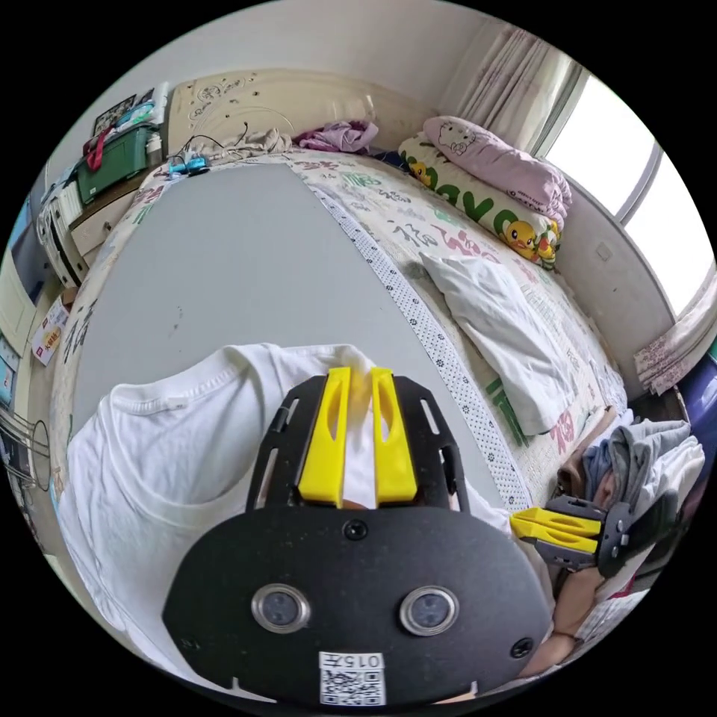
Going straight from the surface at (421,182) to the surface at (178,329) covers 132.3 cm.
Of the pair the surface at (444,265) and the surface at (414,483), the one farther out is the surface at (444,265).
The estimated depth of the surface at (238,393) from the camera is 17.7 cm.
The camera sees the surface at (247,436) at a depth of 16.3 cm.
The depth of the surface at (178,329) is 19.2 cm.
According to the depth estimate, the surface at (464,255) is 47.3 cm from the camera.
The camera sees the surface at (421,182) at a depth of 88.2 cm.
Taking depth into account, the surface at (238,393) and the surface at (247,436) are 4.2 cm apart.
